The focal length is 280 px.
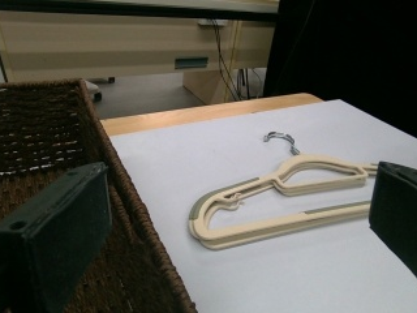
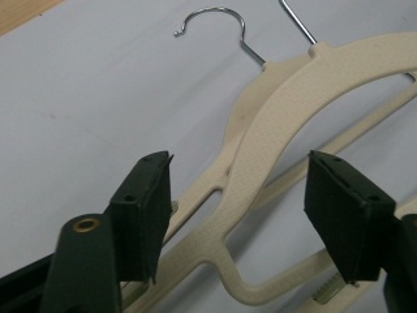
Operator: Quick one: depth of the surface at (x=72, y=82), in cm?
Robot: 19.5 cm
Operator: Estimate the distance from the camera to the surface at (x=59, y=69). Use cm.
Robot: 20.2 cm
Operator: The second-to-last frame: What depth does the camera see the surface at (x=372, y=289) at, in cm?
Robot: 28.2 cm
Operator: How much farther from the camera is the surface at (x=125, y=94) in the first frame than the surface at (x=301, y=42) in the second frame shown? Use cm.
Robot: 184.4 cm
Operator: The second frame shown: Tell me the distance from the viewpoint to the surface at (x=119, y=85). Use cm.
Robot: 19.2 cm
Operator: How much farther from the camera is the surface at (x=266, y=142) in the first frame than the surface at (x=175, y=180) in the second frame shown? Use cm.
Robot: 34.4 cm
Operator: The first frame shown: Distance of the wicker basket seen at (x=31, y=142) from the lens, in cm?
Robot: 33.9 cm
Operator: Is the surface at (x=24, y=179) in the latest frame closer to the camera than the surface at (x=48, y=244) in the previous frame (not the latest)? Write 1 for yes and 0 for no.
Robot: 0
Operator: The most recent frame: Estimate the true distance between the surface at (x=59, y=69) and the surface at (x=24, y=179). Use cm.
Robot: 8.5 cm
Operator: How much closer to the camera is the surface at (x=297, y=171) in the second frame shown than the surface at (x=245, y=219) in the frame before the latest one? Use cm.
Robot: 18.7 cm
